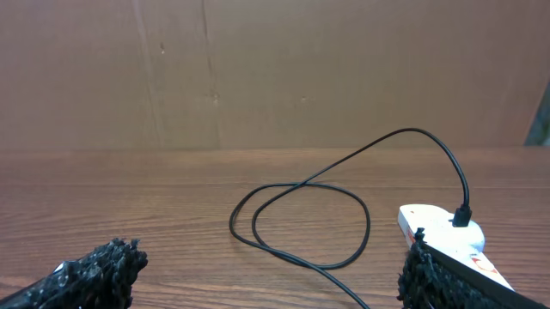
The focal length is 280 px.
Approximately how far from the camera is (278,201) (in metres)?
0.45

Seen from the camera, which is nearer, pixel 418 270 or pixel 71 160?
pixel 418 270

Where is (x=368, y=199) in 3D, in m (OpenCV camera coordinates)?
(0.152, 0.073, 0.440)

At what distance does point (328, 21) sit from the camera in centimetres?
52.9

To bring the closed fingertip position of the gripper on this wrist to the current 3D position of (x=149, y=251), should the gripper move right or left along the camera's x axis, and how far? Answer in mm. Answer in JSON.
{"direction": "left", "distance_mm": 160}

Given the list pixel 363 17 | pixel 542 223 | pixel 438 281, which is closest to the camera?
pixel 438 281

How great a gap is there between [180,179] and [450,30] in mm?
580

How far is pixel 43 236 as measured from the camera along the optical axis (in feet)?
1.31

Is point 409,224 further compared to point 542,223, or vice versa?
point 542,223

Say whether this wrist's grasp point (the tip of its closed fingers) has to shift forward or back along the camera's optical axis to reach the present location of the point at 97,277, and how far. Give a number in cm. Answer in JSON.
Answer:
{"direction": "back", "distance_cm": 2.1}

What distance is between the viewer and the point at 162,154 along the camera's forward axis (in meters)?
0.65

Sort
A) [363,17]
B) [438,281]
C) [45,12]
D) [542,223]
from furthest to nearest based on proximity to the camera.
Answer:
1. [45,12]
2. [363,17]
3. [542,223]
4. [438,281]

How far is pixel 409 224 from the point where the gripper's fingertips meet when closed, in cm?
27.7

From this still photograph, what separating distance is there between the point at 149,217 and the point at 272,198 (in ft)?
0.63

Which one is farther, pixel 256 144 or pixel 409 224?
pixel 256 144

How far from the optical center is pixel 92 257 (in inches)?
2.94

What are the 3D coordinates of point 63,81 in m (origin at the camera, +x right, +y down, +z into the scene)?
(-0.475, -0.164, 0.627)

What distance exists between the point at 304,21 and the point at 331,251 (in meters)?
0.42

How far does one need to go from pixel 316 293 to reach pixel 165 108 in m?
0.51

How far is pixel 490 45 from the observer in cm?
51.9

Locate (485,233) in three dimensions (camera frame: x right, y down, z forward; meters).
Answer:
(0.278, 0.104, 0.360)

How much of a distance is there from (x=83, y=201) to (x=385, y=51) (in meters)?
0.62

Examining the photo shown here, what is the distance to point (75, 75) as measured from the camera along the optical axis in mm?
620

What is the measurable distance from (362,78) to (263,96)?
0.677 ft

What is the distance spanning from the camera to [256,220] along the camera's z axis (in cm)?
40.9

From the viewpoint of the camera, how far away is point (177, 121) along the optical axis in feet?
2.10

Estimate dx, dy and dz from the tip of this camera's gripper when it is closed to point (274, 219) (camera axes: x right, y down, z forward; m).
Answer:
(0.004, 0.061, 0.312)
